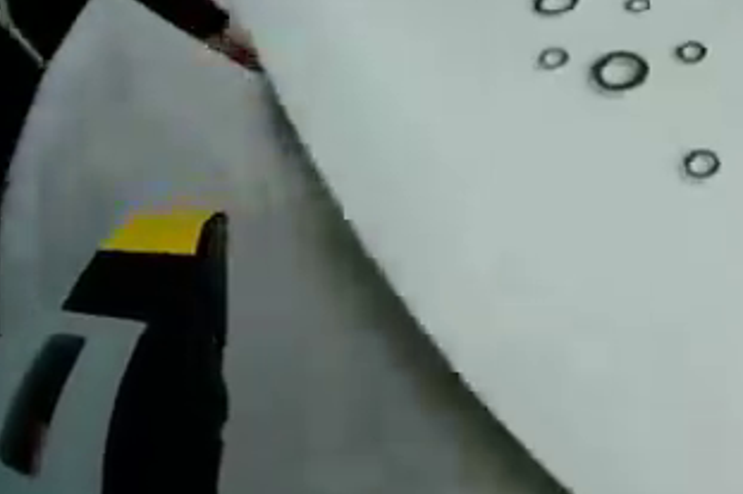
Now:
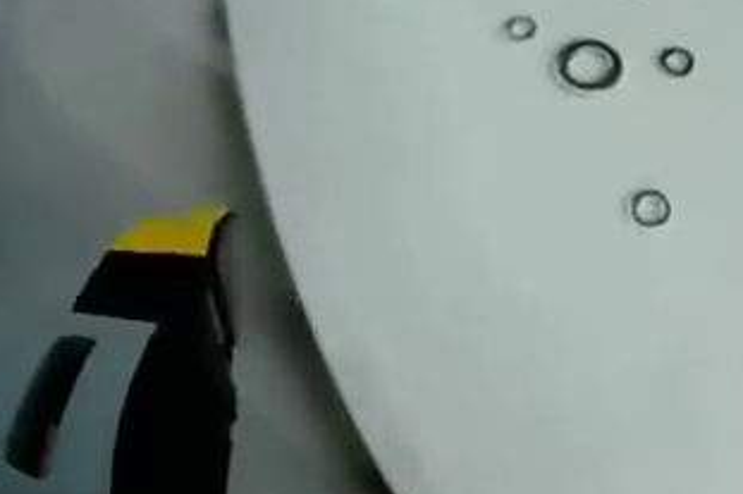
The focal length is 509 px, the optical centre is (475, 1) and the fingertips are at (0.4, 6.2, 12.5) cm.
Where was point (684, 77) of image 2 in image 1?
[700, 63]
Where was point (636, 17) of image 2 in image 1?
[648, 28]
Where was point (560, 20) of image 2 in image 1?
[585, 44]
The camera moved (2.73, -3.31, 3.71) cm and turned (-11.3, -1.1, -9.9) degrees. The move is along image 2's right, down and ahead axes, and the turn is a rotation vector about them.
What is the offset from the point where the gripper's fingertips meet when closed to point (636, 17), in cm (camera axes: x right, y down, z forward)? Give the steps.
In image 1: (648, 28)
Lens distortion: small
Corrected for the turn = (648, 28) rotated by (11.3, 1.1, 9.9) degrees = (661, -42)
Shift in y = -42 - 17 = -59 px
Pixels from centre = -42 - 1 = -43 px
Depth = (focal length · move down - pixels from centre · move ahead) / shift = (509 · (-3.31) - (-43) · 3.71) / (-59) = (-1684.79 - (-159.53)) / (-59) = -1525.26 / (-59) = 25.9 cm
Right of the camera ≈ 8.4 cm
Down from the camera ≈ 0.9 cm
Offset = (right, down, depth) - fingertips = (8.4, 0.9, 25.9) - (0.4, 6.2, 12.5) = (8.0, -5.3, 13.4) cm
Between the fingers? no
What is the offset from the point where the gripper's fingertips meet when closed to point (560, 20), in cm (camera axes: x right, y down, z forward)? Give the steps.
In image 1: (585, 44)
Lens distortion: small
Corrected for the turn = (585, 44) rotated by (11.3, 1.1, 9.9) degrees = (595, -37)
Shift in y = -37 - 20 = -57 px
Pixels from centre = -37 - 1 = -38 px
Depth = (focal length · move down - pixels from centre · move ahead) / shift = (509 · (-3.31) - (-38) · 3.71) / (-57) = (-1684.79 - (-140.98)) / (-57) = -1543.81 / (-57) = 27.1 cm
Right of the camera = (x - centre x) · depth / focal length = (560 - 475) · 27.1 / 509 = 4.5 cm
Down from the camera = (y - centre y) · depth / focal length = (20 - 1) · 27.1 / 509 = 1.0 cm
Offset = (right, down, depth) - fingertips = (4.5, 1.0, 27.1) - (0.4, 6.2, 12.5) = (4.1, -5.2, 14.6) cm
Between the fingers? no
